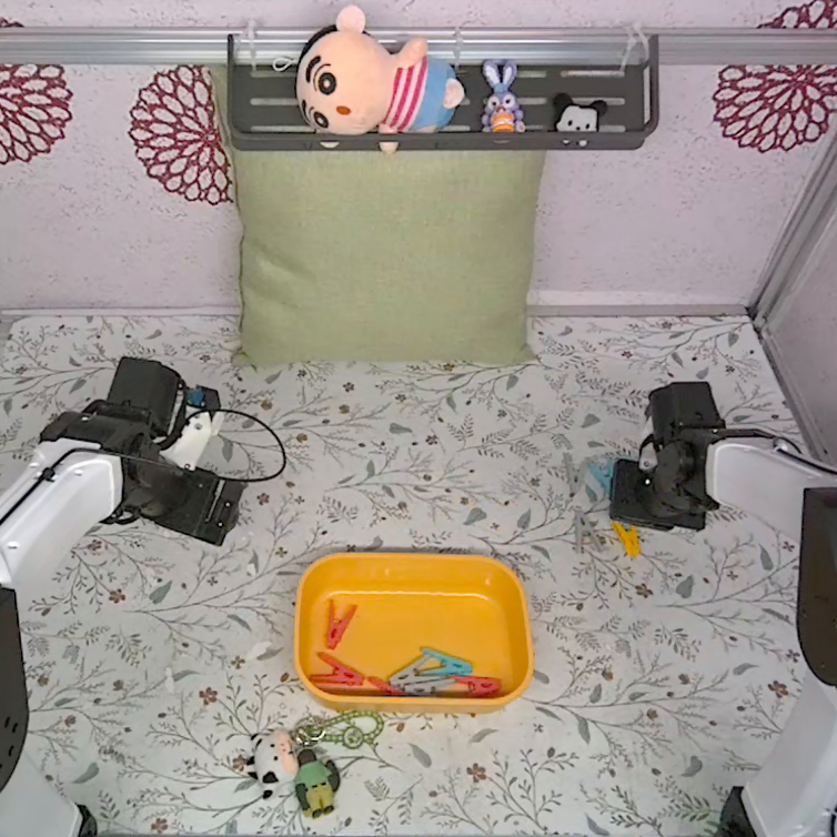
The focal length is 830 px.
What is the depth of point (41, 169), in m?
1.096
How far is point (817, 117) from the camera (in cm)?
107.2
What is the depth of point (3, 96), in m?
1.015
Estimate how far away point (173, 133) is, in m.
1.066
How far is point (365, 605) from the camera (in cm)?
93.9
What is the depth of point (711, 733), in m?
0.856
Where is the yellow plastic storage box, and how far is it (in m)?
(476, 607), 0.935 m
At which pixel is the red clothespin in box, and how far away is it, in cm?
(336, 626), 91.9 cm
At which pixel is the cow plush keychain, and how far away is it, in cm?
(271, 759), 81.5 cm
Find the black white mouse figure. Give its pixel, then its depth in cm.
(570, 117), 93.6 cm
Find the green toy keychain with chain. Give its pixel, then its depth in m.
(318, 776), 0.812 m
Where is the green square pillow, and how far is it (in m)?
(346, 256), 1.034 m
